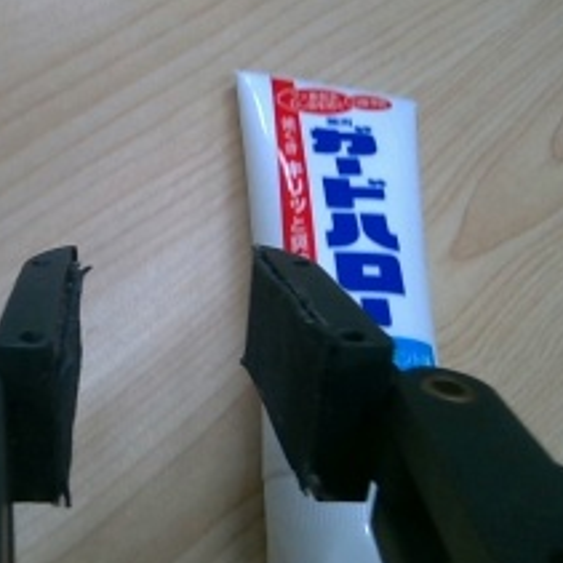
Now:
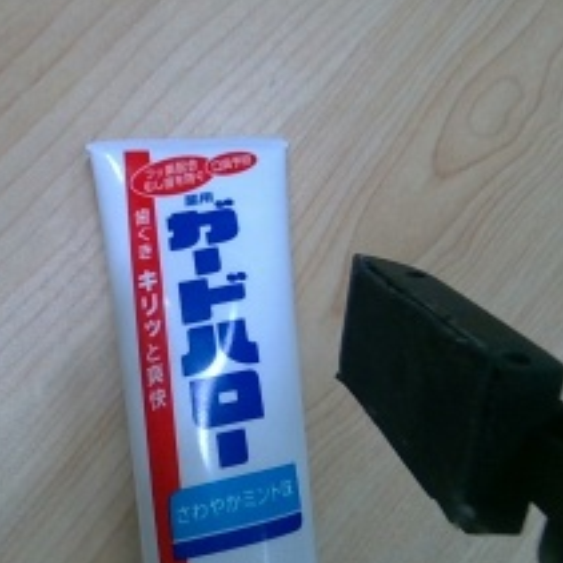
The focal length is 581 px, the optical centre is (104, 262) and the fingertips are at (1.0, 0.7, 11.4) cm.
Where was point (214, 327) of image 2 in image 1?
[356, 215]
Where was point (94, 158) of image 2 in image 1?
[241, 81]
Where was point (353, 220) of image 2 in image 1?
[473, 181]
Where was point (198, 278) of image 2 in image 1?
[341, 177]
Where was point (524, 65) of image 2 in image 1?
out of view
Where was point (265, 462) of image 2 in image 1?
[406, 332]
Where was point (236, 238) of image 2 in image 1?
[375, 155]
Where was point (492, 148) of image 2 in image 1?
out of view
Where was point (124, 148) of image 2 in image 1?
[271, 75]
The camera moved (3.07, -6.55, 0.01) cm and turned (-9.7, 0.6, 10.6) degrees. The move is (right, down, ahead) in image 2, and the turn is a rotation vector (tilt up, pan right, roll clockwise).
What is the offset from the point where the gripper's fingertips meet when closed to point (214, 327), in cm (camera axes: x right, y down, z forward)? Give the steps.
Match in image 1: (356, 215)
Lens distortion: small
Corrected for the turn = (356, 215) rotated by (9.7, -0.6, -10.6) degrees = (335, 67)
Disparity in y = 67 - 327 = -260 px
Pixels from centre = 67 - 262 = -195 px
Depth = (focal length · move down - pixels from centre · move ahead) / disparity = (581 · (-6.55) - (-195) · 0.01) / (-260) = (-3805.55 - (-1.95)) / (-260) = -3803.6 / (-260) = 14.6 cm
Right of the camera = (x - centre x) · depth / focal length = (214 - 104) · 14.6 / 581 = 2.8 cm
Down from the camera = (y - centre y) · depth / focal length = (327 - 262) · 14.6 / 581 = 1.6 cm
From the fingertips = (right, down, depth) - fingertips = (2.8, 1.6, 14.6) - (1.0, 0.7, 11.4) = (1.8, 0.9, 3.2) cm
Would the fingertips close on that exact spot? no
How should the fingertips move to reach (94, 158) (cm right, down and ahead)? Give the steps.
Match in image 1: (241, 81)
Lens distortion: small
Corrected for the turn = (241, 81) rotated by (9.7, -0.6, -10.6) degrees = (197, -57)
Disparity in y = -57 - 158 = -215 px
Pixels from centre = -57 - 262 = -319 px
Depth = (focal length · move down - pixels from centre · move ahead) / disparity = (581 · (-6.55) - (-319) · 0.01) / (-215) = (-3805.55 - (-3.19)) / (-215) = -3802.36 / (-215) = 17.7 cm
Right of the camera = (x - centre x) · depth / focal length = (94 - 104) · 17.7 / 581 = -0.3 cm
Down from the camera = (y - centre y) · depth / focal length = (158 - 262) · 17.7 / 581 = -3.2 cm
From the fingertips = (right, down, depth) - fingertips = (-0.3, -3.2, 17.7) - (1.0, 0.7, 11.4) = (-1.3, -3.9, 6.3) cm
Would the fingertips close on that exact spot? no
